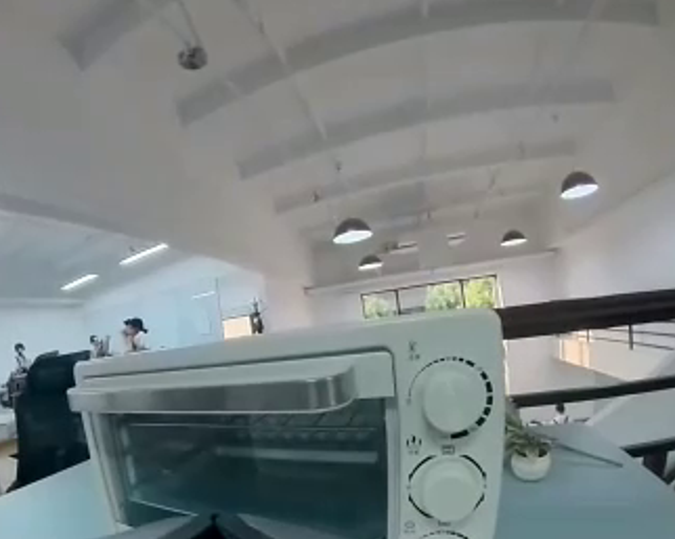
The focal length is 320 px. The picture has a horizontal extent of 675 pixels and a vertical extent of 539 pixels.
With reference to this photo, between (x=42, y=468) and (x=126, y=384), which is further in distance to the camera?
(x=42, y=468)

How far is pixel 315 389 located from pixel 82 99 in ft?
9.968

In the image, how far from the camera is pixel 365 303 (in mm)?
6285

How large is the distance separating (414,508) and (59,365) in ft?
4.506

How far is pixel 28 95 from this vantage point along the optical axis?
4.848 ft

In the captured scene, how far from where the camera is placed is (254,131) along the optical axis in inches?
152.11

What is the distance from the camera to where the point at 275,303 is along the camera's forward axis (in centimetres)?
529.9

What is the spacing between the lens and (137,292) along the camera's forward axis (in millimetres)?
4784

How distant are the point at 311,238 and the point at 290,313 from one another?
1.611 m

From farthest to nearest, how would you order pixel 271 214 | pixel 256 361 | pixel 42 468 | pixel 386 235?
pixel 386 235
pixel 271 214
pixel 42 468
pixel 256 361

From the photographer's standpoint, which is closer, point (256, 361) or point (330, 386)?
point (330, 386)

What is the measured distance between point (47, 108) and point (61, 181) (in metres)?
0.584

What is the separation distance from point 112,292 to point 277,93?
13.586 ft

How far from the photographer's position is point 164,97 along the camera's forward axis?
9.485 ft

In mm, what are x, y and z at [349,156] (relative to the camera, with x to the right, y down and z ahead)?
(204, -1598, 4726)

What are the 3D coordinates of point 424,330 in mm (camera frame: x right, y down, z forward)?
(56, 37, 208)

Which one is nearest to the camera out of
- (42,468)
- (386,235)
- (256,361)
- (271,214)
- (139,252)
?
(256,361)

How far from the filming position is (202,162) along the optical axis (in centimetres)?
372.5

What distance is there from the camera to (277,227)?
225.41 inches

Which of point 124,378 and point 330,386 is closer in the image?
point 330,386

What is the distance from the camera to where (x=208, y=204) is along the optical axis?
148.37 inches

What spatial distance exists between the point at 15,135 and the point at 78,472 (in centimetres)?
222.9

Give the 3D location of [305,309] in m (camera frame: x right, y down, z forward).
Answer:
(-0.606, 0.753, 6.159)
